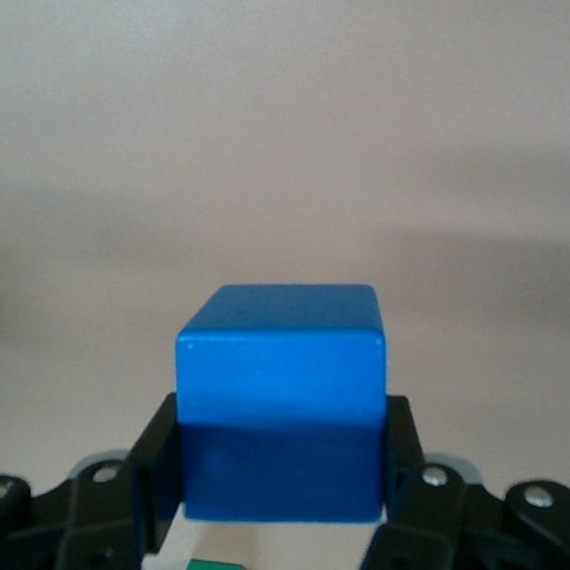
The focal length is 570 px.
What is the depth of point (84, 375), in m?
0.466
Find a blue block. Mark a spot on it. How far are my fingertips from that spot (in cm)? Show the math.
Where the fingertips would meet: at (290, 426), depth ≈ 16.4 cm
Blue block: at (281, 410), depth ≈ 13.8 cm
Ahead = object depth − fingertip depth = 13.8 − 16.4 = -2.6 cm
Right of the fingertips ≈ -0.1 cm
Down from the fingertips ≈ -1.3 cm
Total distance = √(ahead² + right² + down²) = √((-2.6)² + (-0.1)² + (-1.3)²) = 2.9 cm
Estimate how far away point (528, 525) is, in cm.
9.9
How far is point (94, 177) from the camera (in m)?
0.421
